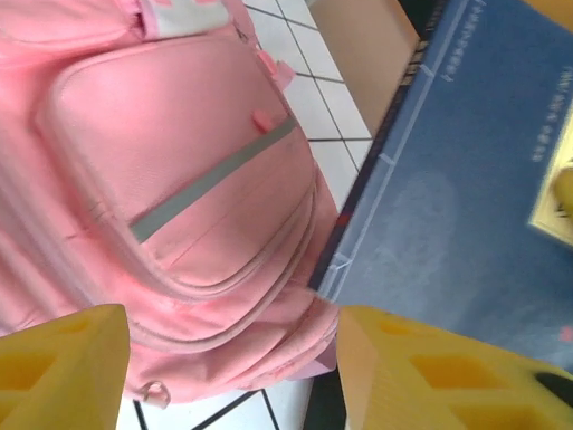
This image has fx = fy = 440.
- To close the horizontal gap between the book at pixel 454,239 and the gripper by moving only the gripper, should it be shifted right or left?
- Right
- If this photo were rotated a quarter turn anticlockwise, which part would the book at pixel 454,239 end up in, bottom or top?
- Top
